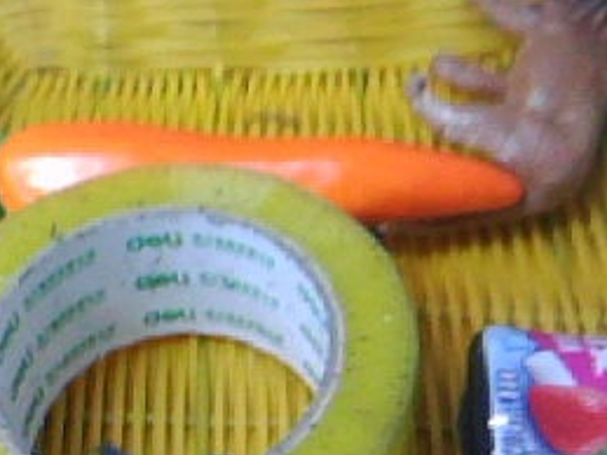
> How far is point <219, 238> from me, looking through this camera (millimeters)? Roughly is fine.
I'd estimate 278 millimeters.
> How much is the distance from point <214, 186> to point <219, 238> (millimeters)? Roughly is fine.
13 millimeters or so.
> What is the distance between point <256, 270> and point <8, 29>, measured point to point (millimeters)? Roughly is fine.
Straight line: 159 millimeters.
